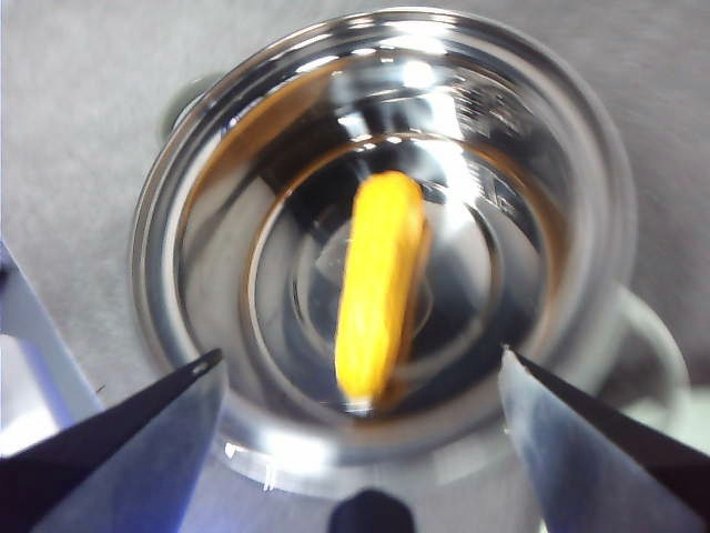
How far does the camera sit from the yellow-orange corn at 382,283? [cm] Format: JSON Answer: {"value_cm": 26.8}
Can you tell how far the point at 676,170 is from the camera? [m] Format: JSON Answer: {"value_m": 0.337}
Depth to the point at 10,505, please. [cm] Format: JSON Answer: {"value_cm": 6.0}
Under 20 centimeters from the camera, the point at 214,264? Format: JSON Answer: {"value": false}
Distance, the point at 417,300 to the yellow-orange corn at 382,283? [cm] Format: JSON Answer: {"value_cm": 6.4}
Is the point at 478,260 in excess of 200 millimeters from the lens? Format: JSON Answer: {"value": true}
